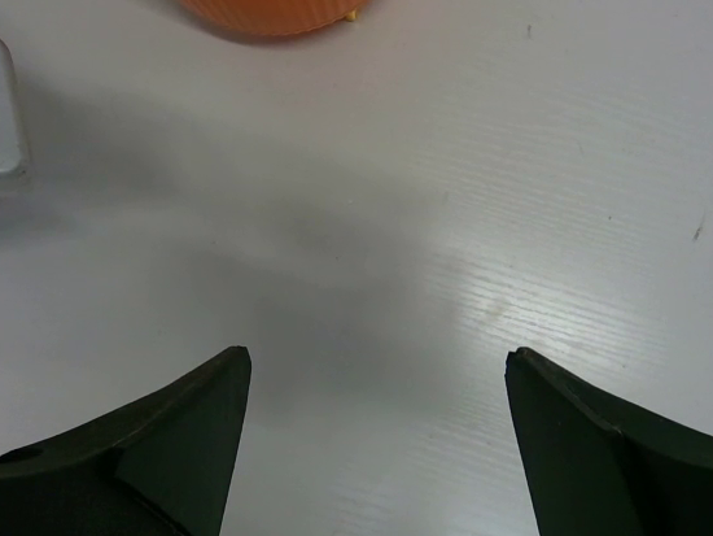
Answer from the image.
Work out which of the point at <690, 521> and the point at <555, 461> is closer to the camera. point at <690, 521>
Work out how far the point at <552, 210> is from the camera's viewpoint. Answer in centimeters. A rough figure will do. 26
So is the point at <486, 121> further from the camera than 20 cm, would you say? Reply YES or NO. YES
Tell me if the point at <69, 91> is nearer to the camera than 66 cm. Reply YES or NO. YES
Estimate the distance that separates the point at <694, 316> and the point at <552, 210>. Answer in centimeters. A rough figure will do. 9
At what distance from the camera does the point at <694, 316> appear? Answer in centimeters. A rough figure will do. 25
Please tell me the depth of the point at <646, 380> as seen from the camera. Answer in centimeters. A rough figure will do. 25
